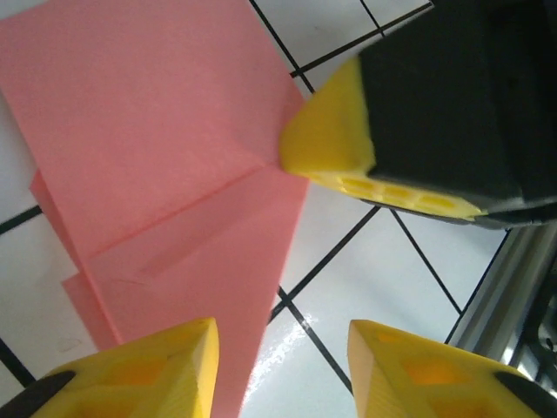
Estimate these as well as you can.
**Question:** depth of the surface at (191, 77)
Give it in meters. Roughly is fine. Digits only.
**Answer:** 0.18

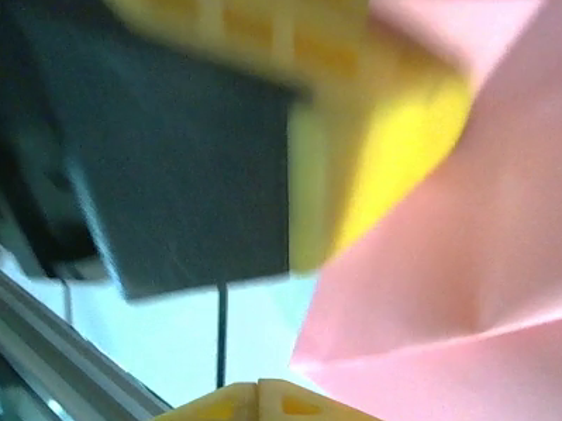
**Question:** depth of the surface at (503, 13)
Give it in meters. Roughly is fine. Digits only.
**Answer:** 0.10

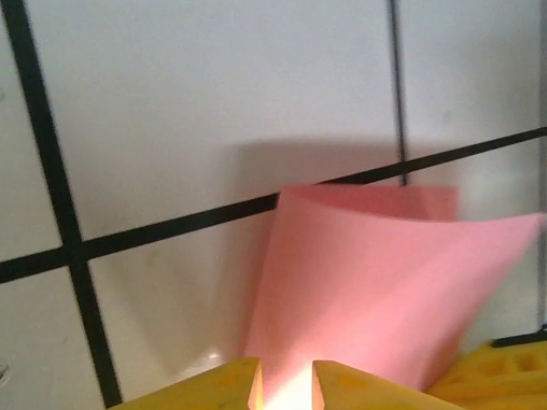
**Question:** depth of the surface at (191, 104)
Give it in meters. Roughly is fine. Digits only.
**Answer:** 0.09

